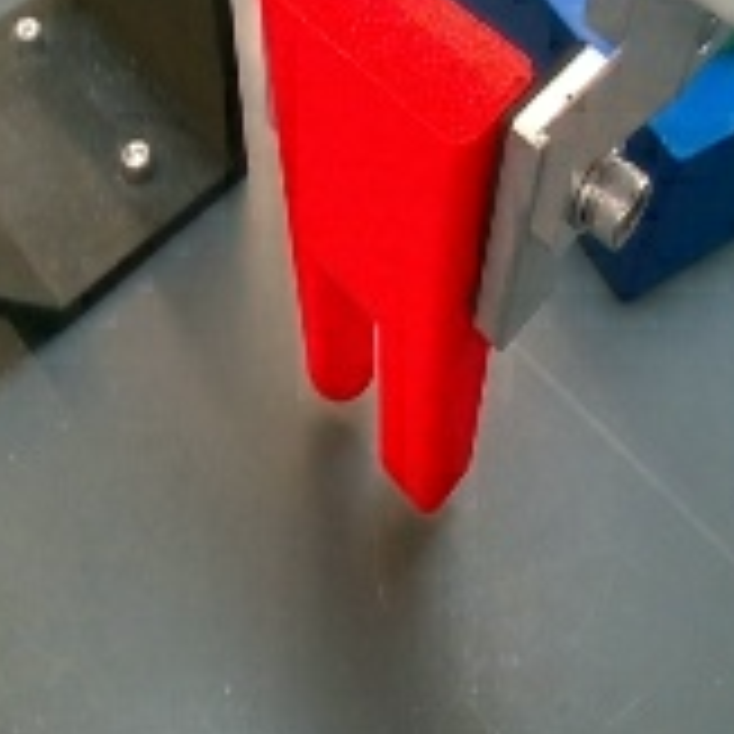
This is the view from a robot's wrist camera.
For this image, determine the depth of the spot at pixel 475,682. 0.184 m
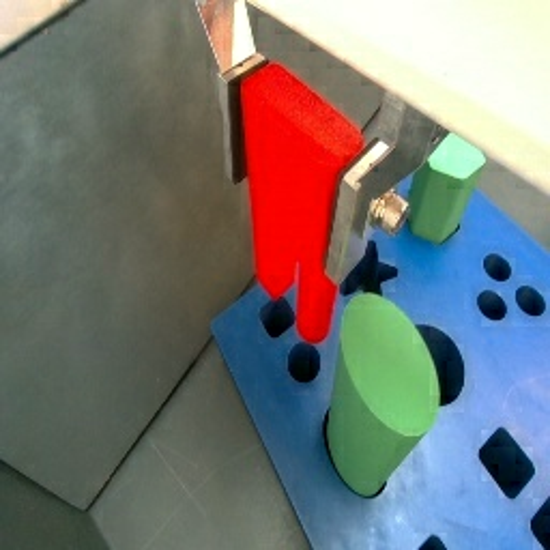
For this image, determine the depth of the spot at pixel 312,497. 0.193 m
